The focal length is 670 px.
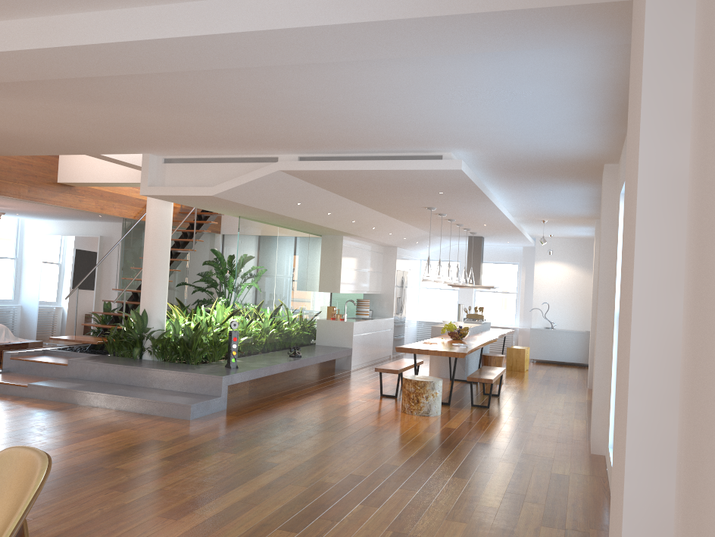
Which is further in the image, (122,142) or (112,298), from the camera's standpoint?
(112,298)

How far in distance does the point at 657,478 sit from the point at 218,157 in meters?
5.89

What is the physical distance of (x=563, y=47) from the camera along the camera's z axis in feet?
10.5

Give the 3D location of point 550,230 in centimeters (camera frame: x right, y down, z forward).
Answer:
(377, -73, 1320)

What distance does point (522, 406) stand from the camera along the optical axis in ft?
28.6

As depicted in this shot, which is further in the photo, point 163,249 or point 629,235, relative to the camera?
point 163,249

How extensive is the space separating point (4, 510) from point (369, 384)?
761cm

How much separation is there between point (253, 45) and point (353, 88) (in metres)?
1.05

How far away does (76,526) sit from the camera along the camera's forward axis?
376 cm

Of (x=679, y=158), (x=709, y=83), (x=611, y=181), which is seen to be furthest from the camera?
(x=611, y=181)

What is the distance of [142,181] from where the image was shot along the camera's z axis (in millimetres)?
7103

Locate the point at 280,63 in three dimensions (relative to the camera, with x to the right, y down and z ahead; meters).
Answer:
(-0.42, -1.12, 3.65)

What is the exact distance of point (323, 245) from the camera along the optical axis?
38.1ft

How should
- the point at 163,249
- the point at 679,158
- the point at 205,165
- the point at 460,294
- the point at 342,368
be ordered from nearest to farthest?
the point at 679,158 < the point at 205,165 < the point at 163,249 < the point at 342,368 < the point at 460,294

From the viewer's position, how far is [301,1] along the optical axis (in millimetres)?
3122

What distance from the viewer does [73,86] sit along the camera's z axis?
4635 mm

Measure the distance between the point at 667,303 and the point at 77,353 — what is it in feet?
26.7

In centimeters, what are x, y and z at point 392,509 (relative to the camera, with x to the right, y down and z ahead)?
(23, 157, 438)

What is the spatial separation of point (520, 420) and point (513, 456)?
1.78 m

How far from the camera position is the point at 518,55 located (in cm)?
358

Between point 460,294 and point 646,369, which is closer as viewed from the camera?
point 646,369

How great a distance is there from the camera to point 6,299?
12859 mm

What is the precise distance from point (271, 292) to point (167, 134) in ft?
13.6
